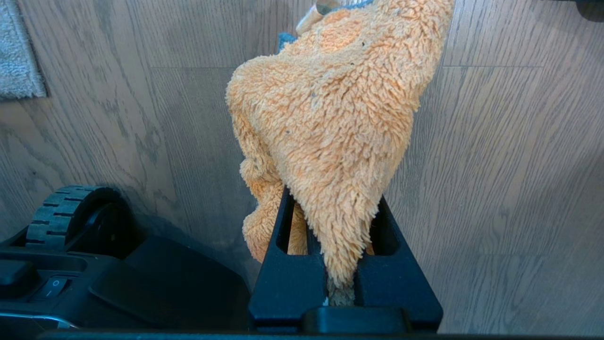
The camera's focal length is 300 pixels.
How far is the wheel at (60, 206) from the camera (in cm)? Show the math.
Actual size ≈ 6.2 cm
Edges: (50, 194), (80, 229)
Apparent size = √((80 - 50)² + (229 - 194)²) = 46 px
Distance from the camera = focal length · actual size / apparent size = 300 · 6.2 / 46 = 40.4 cm
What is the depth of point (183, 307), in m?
0.413
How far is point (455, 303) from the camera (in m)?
0.580
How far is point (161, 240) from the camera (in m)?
0.506
